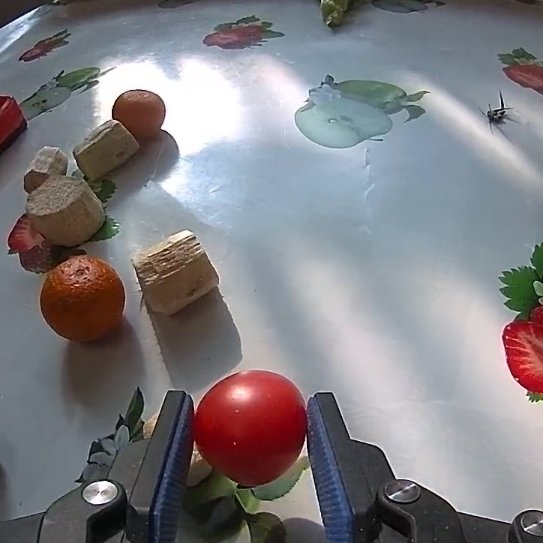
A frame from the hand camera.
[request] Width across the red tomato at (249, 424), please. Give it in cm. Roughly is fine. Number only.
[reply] 3
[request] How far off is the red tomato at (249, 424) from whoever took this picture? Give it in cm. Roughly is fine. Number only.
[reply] 11
